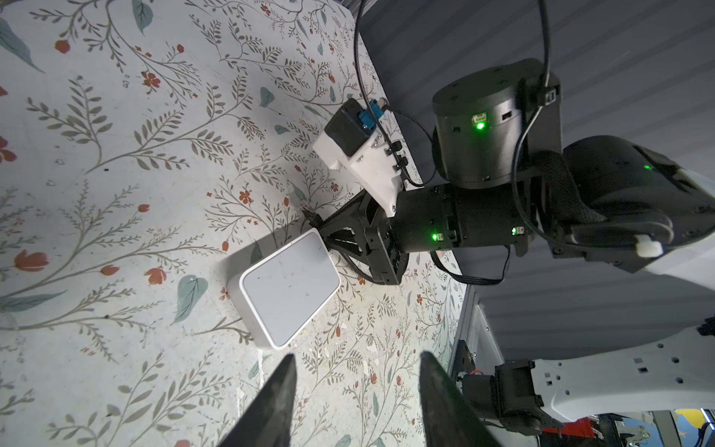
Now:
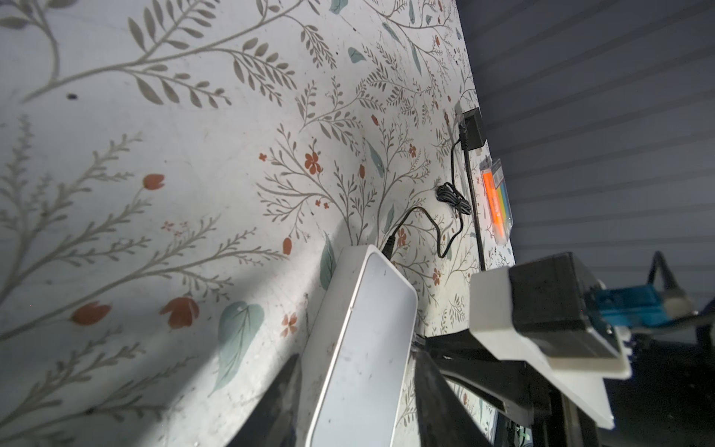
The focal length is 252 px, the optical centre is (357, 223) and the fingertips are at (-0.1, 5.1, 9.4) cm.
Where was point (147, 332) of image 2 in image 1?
[137, 283]
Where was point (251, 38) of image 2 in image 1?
[203, 130]
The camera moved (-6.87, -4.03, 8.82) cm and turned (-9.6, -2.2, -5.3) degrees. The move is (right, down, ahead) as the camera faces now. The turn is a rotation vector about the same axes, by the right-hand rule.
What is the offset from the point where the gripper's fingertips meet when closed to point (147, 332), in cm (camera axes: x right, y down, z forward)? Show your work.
In image 1: (137, 283)
Lens distortion: small
Corrected for the turn = (137, 283) rotated by (9.6, 2.2, 5.3) degrees = (155, 220)
Disparity in y = 220 - 332 = -112 px
Pixels from centre = 220 - 223 = -3 px
Depth = (focal length * move down - pixels from centre * move ahead) / disparity = (252 * (-4.03) - (-3) * 8.82) / (-112) = (-1015.56 - (-26.46)) / (-112) = -989.1 / (-112) = 8.8 cm
Right of the camera: about -7.4 cm
Down from the camera: about 3.6 cm
From the fingertips = (right, down, depth) - fingertips = (-7.4, 3.6, 8.8) - (-0.1, 5.1, 9.4) = (-7.3, -1.5, -0.6) cm
Between the fingers? no
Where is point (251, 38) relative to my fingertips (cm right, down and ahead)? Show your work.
In image 1: (203, 130)
Lens distortion: small
Corrected for the turn = (203, 130) rotated by (9.6, 2.2, 5.3) degrees = (215, 66)
Disparity in x = 215 - 251 = -36 px
Pixels from centre = 215 - 357 = -142 px
Depth = (focal length * move right - pixels from centre * move ahead) / disparity = (252 * (-6.87) - (-142) * 8.82) / (-36) = (-1731.24 - (-1252.44)) / (-36) = -478.8 / (-36) = 13.3 cm
Right of the camera: about -5.6 cm
Down from the camera: about -9.1 cm
From the fingertips = (right, down, depth) - fingertips = (-5.6, -9.1, 13.3) - (-0.1, 5.1, 9.4) = (-5.5, -14.2, 3.9) cm
Between the fingers? no
